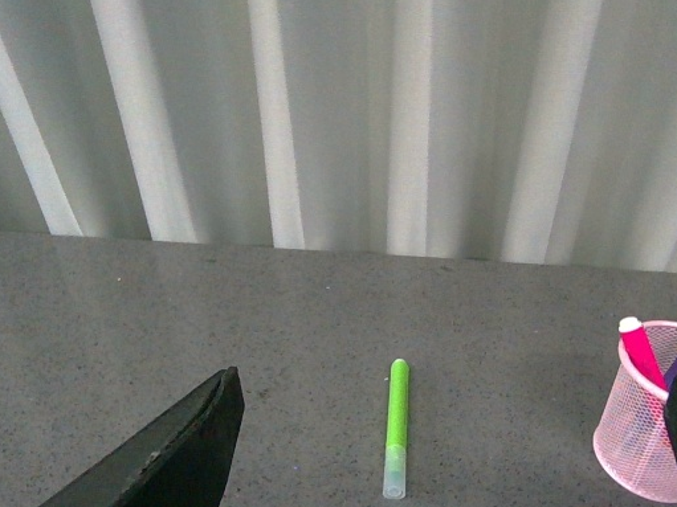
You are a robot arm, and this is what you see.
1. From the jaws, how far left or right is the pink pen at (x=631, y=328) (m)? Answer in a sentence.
The lateral move that lines the hand up with the pink pen at (x=631, y=328) is 0.155m to the right.
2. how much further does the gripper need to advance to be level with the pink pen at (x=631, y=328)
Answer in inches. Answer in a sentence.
The remaining forward travel before the fingers are even with the pink pen at (x=631, y=328) is 8.9in.
